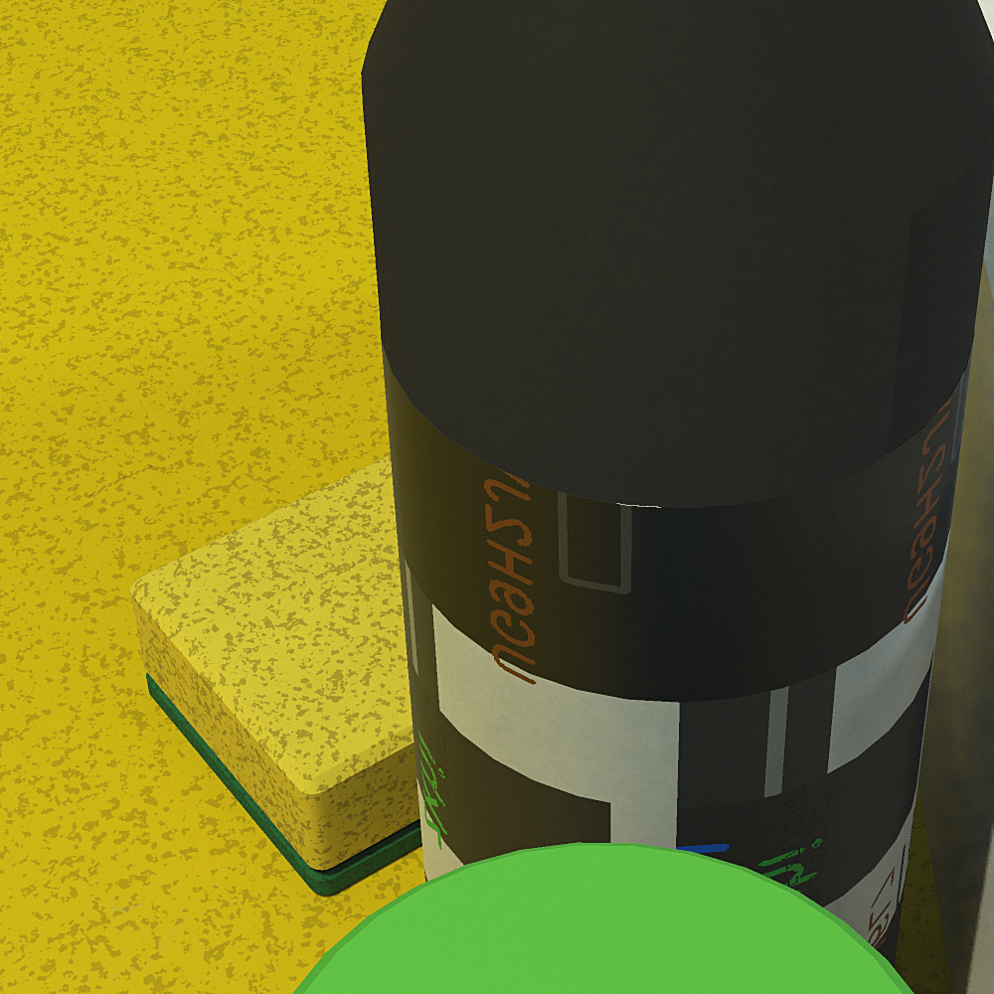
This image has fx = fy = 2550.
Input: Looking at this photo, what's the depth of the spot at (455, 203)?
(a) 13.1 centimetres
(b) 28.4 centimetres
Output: b
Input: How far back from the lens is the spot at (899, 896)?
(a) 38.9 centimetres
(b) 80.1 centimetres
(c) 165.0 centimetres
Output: a
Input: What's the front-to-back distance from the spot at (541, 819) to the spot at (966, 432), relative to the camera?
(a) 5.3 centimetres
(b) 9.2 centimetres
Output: a
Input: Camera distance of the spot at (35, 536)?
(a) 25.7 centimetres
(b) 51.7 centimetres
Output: b
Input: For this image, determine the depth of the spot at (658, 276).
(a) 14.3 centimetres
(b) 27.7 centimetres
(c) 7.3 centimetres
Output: b
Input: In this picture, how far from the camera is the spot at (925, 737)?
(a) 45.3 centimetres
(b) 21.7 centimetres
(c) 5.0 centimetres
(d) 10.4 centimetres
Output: a
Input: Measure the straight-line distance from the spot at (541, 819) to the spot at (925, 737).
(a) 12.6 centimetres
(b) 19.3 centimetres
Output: a
